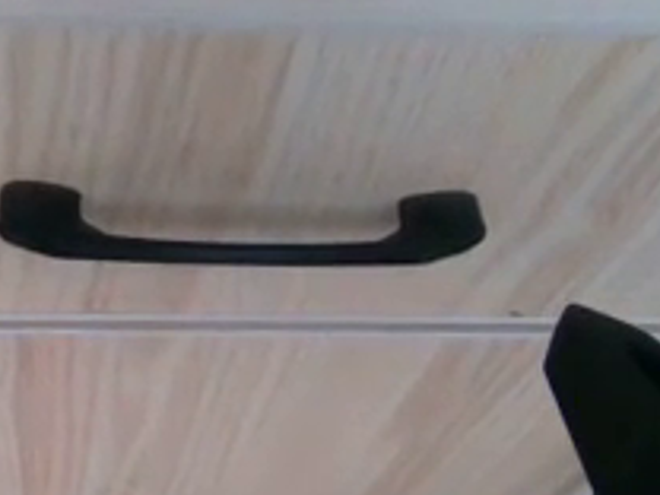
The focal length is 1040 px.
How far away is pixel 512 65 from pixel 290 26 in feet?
0.177

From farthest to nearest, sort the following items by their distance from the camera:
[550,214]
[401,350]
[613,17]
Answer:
[401,350]
[550,214]
[613,17]

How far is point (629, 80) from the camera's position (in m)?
0.266

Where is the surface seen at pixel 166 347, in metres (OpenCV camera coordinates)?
(-0.052, 0.032, 0.337)

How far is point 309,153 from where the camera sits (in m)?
0.268

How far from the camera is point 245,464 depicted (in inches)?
16.87

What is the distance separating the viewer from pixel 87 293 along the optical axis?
0.304 metres

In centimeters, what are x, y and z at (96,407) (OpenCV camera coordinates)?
(-8.2, 5.7, 36.5)

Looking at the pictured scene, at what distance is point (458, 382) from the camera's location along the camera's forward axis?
389mm

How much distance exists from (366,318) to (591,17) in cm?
12.4

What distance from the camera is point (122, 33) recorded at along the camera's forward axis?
223 millimetres

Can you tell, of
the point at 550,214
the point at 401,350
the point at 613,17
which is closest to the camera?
the point at 613,17

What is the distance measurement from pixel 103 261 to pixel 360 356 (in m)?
0.120

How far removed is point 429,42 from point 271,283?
0.317ft

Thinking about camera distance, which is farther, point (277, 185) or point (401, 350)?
point (401, 350)

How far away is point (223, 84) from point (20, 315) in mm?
112

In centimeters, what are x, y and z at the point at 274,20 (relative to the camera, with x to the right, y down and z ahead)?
(-1.2, -4.7, 22.7)

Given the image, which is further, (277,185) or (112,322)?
(112,322)

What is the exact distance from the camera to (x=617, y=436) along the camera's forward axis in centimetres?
12.3

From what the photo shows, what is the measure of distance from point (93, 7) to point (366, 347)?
0.569 feet

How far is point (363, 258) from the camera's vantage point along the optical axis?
282 mm

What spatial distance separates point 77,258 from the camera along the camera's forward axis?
26.6 centimetres

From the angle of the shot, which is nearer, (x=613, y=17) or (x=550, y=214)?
(x=613, y=17)
